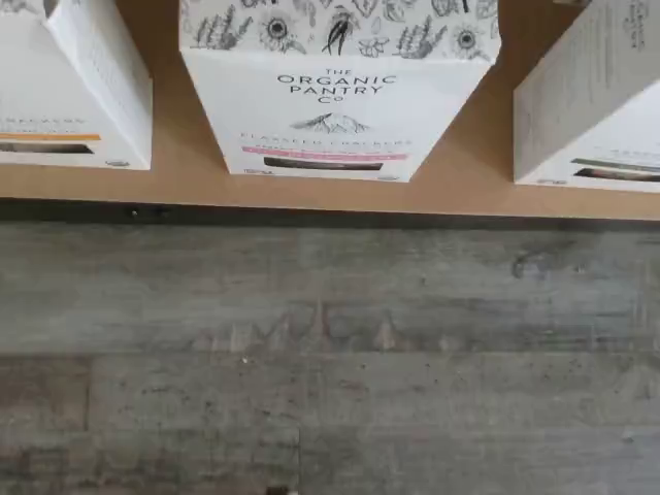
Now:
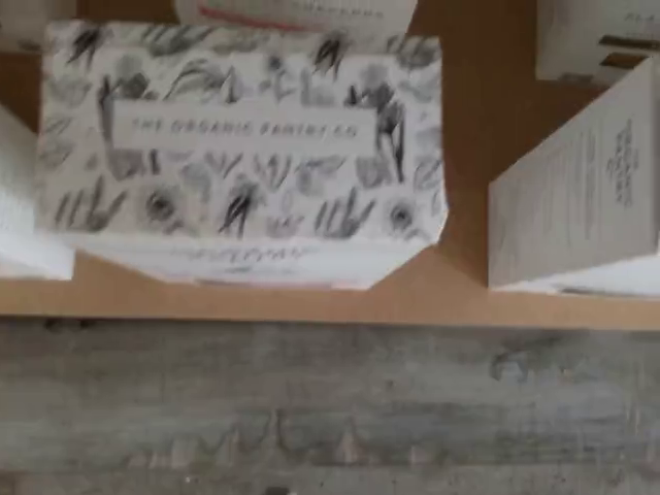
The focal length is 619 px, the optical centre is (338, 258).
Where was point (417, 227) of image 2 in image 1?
[479, 49]
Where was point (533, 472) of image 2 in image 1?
[551, 358]
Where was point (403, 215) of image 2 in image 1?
[468, 38]
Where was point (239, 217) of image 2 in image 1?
[338, 39]
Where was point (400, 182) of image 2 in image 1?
[465, 11]
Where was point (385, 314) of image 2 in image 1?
[423, 204]
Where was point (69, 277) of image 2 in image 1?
[148, 167]
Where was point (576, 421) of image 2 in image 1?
[590, 314]
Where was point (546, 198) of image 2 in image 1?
[570, 76]
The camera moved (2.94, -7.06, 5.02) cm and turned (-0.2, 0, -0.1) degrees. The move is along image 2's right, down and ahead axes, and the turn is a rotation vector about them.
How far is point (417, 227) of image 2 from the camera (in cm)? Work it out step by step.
Same point in image 1: (479, 49)
Lens distortion: small
Corrected for the turn = (479, 49) rotated by (0.2, 0, 0.1) degrees = (480, 47)
Parallax in y = 47 - 227 = -180 px
Pixels from centre = 47 - 258 = -211 px
Depth = (focal length * move down - pixels from centre * move ahead) / parallax = (619 * (-7.06) - (-211) * 5.02) / (-180) = (-4370.14 - (-1059.22)) / (-180) = -3310.92 / (-180) = 18.4 cm
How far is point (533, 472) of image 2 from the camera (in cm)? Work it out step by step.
Same point in image 1: (551, 358)
Lens distortion: small
Corrected for the turn = (551, 358) rotated by (0.2, 0, 0.1) degrees = (551, 356)
Parallax in y = 356 - 472 = -116 px
Pixels from centre = 356 - 258 = 98 px
Depth = (focal length * move down - pixels from centre * move ahead) / parallax = (619 * (-7.06) - 98 * 5.02) / (-116) = (-4370.14 - 491.96) / (-116) = -4862.1 / (-116) = 41.9 cm
